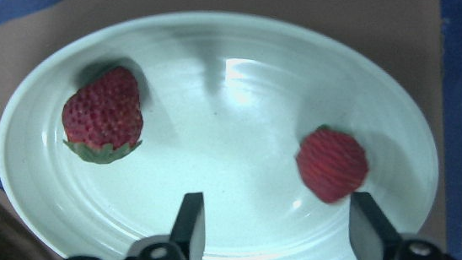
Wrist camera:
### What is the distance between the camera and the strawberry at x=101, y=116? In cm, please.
I'd say 15.0 cm.

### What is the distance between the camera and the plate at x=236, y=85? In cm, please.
I'd say 16.3 cm.

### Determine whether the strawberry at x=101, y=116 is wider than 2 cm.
yes

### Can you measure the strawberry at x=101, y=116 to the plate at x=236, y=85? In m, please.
About 0.054 m apart.

